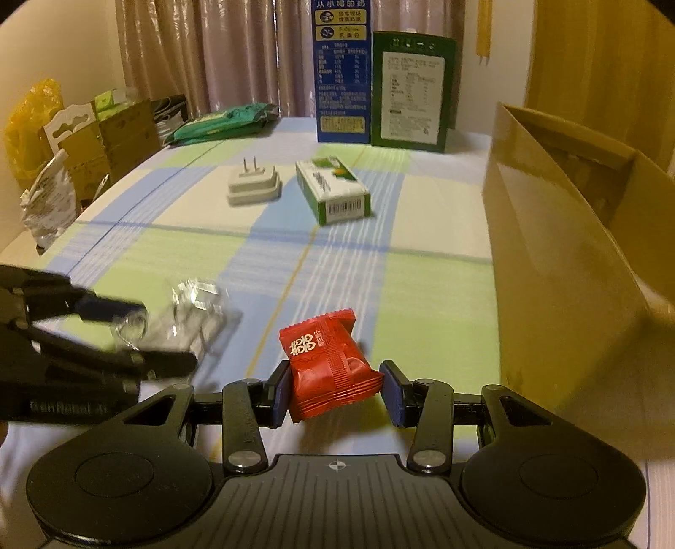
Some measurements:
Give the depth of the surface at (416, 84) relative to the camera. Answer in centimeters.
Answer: 39.4 centimeters from the camera.
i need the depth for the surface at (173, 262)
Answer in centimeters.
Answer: Close to 28.7 centimeters.
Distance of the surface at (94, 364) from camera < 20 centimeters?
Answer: yes
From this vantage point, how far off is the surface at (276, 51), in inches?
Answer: The camera is 44.1 inches from the surface at (276, 51).
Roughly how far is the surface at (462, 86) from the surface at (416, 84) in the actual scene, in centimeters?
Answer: I'd say 97.7 centimeters.
